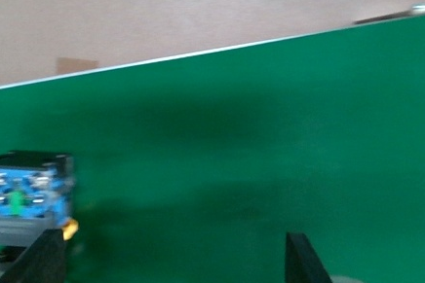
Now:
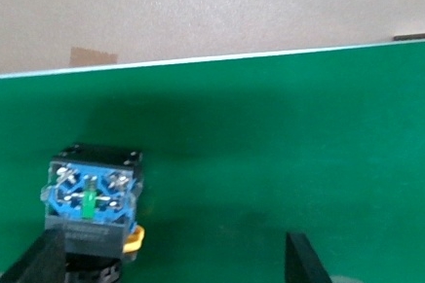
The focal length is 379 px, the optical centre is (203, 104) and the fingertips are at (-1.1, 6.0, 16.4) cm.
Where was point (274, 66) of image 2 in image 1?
[234, 59]
